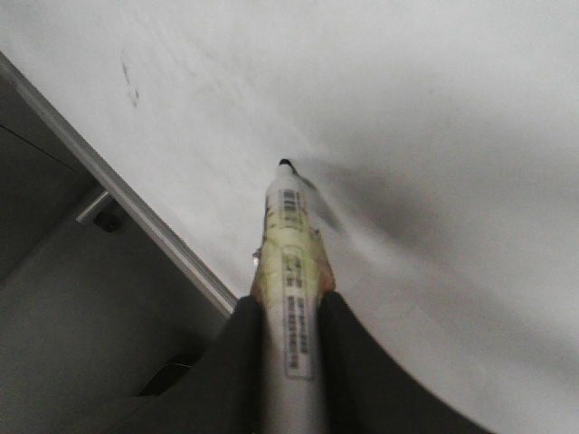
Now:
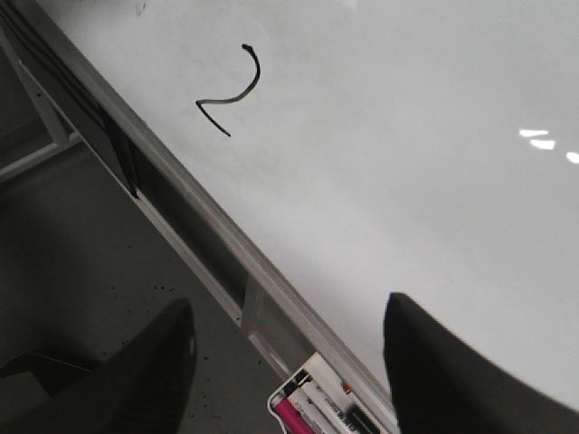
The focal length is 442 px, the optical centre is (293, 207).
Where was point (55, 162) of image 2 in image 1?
hidden
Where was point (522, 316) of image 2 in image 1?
out of view
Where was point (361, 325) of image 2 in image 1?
out of view
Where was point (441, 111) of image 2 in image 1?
out of view
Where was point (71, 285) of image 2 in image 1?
[192, 287]
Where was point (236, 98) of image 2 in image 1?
hidden
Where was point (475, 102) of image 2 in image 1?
out of view
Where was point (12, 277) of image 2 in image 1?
[140, 286]
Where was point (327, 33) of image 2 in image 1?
[414, 154]
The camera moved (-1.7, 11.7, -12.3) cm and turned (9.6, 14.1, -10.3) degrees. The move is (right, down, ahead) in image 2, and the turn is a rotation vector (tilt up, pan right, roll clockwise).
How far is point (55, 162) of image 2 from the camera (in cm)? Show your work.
In image 1: hidden, so can't triangulate
Estimated depth ≈ 127.4 cm
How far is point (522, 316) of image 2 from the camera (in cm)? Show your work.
In image 1: out of view, so can't triangulate
Estimated depth ≈ 23.9 cm
